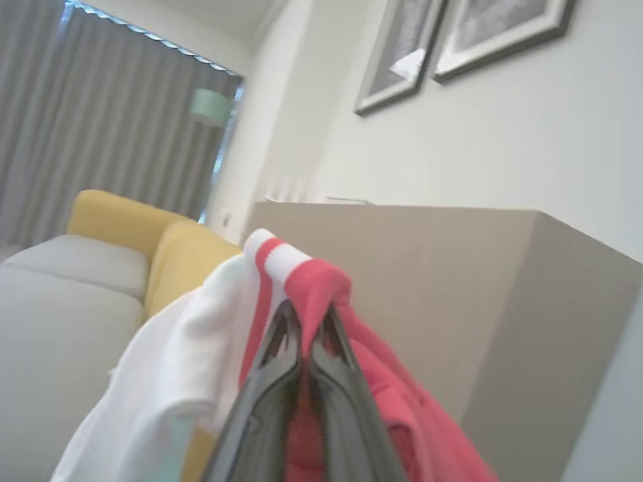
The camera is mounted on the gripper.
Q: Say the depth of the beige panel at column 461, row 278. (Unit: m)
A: I'd estimate 0.530 m.
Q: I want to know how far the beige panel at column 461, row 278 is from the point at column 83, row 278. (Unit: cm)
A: About 145.5 cm, straight-line.
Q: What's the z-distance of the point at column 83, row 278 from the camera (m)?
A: Roughly 1.434 m from the viewpoint.
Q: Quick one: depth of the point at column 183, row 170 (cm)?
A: 352.0 cm.
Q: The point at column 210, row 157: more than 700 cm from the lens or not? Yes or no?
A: no
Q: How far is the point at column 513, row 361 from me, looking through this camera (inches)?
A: The point at column 513, row 361 sits about 18.4 in away.
